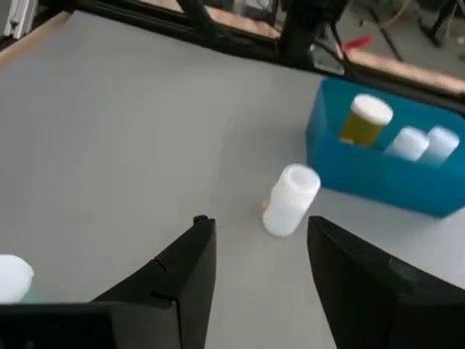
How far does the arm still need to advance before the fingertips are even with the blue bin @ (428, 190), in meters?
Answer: 0.221 m
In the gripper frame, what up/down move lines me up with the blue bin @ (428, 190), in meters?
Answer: Down 0.072 m
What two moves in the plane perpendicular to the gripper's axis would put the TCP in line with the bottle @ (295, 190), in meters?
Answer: Right 0.032 m, then down 0.039 m
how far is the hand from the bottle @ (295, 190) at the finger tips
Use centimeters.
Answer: 14.9 cm
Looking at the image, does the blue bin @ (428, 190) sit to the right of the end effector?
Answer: Yes
